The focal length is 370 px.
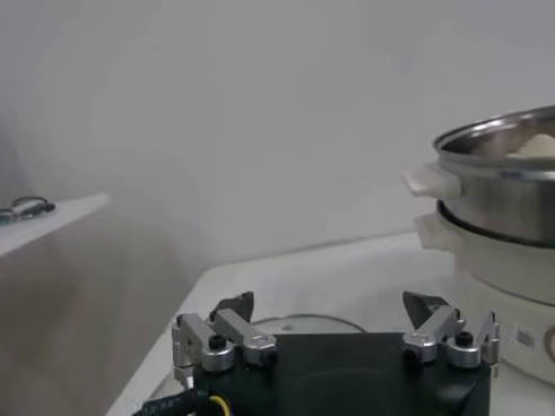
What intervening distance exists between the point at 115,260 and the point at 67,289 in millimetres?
148

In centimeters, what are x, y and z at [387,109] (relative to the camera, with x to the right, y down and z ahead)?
(20.3, -18.2, 67.1)

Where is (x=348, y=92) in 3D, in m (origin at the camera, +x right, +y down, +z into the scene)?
(0.131, -0.211, 0.672)

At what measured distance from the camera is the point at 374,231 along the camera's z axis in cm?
74.3

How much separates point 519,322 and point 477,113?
0.463 metres

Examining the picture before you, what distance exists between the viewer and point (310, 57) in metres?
0.662

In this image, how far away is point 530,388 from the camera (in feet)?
1.057

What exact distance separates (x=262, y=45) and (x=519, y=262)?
55.0 cm

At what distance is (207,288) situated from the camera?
0.706 m

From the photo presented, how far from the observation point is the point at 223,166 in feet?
2.441

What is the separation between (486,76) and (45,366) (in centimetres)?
117.4

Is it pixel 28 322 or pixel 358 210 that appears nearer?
pixel 358 210

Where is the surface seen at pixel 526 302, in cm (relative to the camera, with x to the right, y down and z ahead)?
(21.8, 8.3, 30.5)

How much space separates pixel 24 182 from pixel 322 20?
67.8 centimetres

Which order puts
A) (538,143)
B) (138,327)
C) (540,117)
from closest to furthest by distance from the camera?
1. (538,143)
2. (540,117)
3. (138,327)

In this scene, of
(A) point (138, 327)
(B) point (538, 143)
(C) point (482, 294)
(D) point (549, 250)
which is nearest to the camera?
(D) point (549, 250)

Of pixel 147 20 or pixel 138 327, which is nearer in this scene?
pixel 147 20

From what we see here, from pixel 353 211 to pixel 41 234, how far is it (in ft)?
1.693

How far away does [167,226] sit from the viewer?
0.799m

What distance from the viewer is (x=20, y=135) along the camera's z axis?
30.54 inches

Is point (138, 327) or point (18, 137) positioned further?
point (138, 327)

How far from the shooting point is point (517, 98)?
0.635m

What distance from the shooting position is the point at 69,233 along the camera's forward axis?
83.2cm
